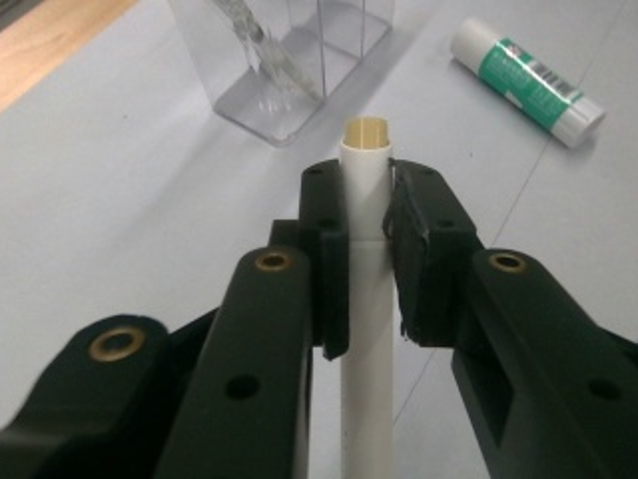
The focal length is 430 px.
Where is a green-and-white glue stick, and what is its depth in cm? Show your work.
Pixel: (567, 114)
Endpoints: (459, 30), (591, 131)
Size in pixels = sqrt((591 - 459)**2 + (131 - 30)**2) = 166 px
Actual size ~ 9.6 cm
Distance from the camera = focal length * actual size / size in pixels = 430 * 9.6 / 166 = 24.9 cm
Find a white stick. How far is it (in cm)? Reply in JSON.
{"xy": [363, 148], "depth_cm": 10.7}
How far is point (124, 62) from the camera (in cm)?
28.8
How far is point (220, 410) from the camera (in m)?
0.05
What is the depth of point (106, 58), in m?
0.29
